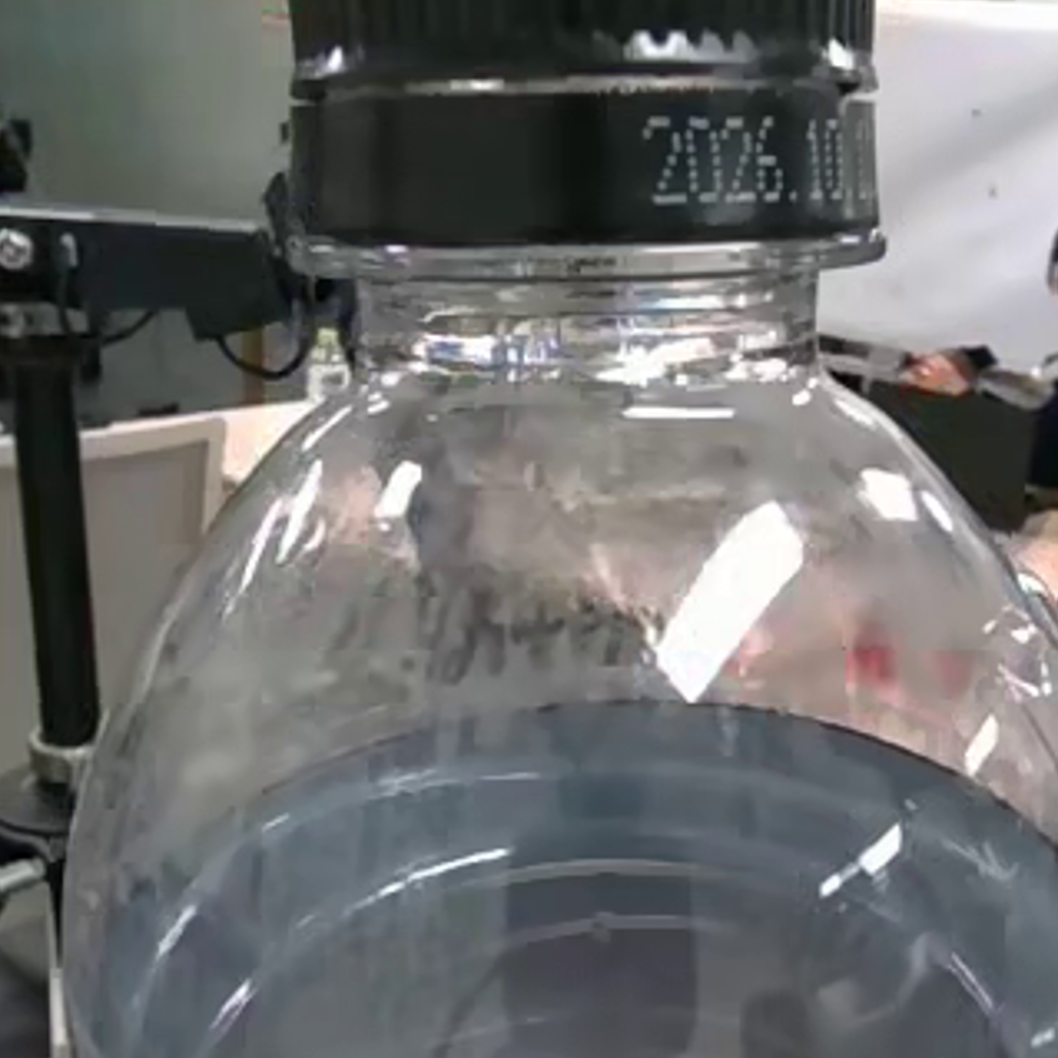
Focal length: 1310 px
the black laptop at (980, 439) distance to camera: 210 centimetres.
